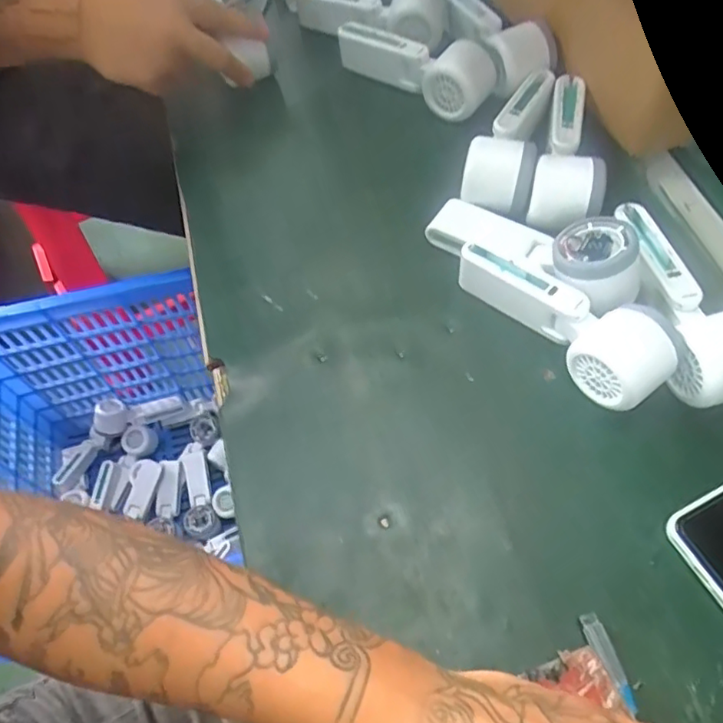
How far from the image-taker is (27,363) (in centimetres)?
96.8

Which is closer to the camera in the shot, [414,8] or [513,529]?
[513,529]

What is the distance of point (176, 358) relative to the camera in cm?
108.4

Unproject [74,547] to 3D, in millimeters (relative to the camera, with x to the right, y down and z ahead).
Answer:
(-144, 93, 291)

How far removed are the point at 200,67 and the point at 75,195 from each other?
1.201 feet

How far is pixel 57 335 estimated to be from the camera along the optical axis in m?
0.929

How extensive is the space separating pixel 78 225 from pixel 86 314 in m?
0.569

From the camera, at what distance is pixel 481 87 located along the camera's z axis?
1.794ft

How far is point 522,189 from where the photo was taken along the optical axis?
0.466m

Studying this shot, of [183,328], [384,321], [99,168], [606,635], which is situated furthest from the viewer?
[183,328]

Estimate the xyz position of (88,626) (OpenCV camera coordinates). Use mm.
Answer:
(-129, 125, 273)

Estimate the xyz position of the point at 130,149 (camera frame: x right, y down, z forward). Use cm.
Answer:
(-27.2, -25.0, 68.2)

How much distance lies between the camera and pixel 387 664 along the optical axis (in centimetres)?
27.1

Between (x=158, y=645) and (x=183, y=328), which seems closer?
(x=158, y=645)

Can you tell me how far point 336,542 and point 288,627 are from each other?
0.108 meters

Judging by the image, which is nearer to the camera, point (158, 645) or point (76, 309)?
point (158, 645)

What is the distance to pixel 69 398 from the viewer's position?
1.095 m

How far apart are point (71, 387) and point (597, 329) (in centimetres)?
95.8

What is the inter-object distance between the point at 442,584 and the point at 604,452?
140 millimetres

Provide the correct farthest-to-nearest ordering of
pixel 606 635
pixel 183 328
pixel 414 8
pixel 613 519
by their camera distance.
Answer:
1. pixel 183 328
2. pixel 414 8
3. pixel 613 519
4. pixel 606 635

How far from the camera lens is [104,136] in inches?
25.70

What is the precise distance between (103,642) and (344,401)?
8.46 inches

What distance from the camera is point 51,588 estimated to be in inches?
10.81
